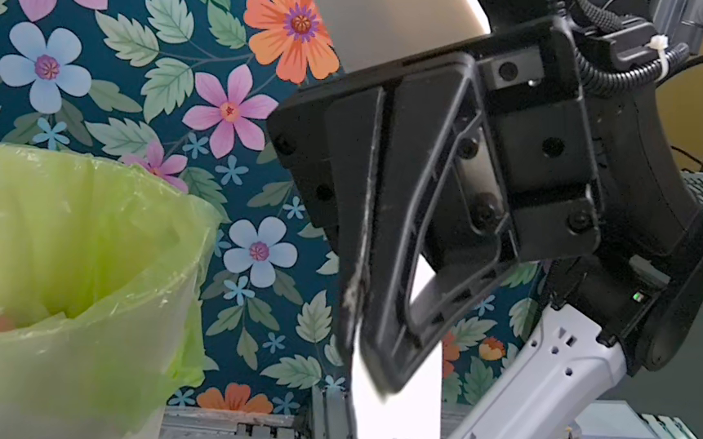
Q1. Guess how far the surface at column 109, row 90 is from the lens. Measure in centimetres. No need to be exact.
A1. 60

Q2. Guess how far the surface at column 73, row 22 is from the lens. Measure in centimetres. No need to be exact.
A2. 57

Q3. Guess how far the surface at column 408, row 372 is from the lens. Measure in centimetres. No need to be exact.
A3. 13

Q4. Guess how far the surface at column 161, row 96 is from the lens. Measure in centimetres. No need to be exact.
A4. 61

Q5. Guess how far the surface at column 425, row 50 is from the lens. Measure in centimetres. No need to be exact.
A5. 17

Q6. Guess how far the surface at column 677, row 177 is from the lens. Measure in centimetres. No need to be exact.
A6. 36

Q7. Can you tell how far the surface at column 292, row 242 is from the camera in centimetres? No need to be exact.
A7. 69

